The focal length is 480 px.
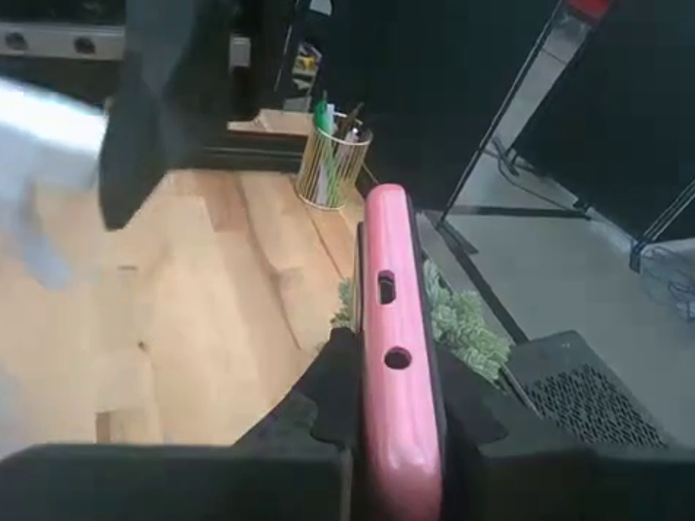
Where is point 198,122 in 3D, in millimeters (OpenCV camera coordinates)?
(-50, -47, 158)

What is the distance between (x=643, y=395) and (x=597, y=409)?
1139 millimetres

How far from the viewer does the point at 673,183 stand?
2.25 meters

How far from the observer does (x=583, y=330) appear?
5.907 feet

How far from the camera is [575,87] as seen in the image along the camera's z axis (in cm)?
245.8

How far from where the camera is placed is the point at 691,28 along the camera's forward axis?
2.06 m

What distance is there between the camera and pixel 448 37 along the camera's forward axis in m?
1.54

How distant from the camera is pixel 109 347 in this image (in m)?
0.39

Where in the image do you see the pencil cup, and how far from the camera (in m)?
[331, 166], 0.606 m

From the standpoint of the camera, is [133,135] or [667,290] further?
[667,290]

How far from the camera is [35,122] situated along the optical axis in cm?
11.6

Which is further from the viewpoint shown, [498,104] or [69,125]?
[498,104]

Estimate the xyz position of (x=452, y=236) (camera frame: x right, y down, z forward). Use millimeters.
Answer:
(434, -100, 1992)

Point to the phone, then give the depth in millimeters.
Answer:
[392,363], 71 millimeters

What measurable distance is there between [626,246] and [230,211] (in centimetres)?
240.6

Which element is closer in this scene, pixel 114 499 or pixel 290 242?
pixel 114 499

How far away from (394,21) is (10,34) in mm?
1495

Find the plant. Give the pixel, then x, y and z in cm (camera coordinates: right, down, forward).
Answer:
(454,321), at (7.5, 4.3, 34.1)

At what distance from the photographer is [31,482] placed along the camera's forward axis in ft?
0.11

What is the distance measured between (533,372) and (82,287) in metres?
0.62
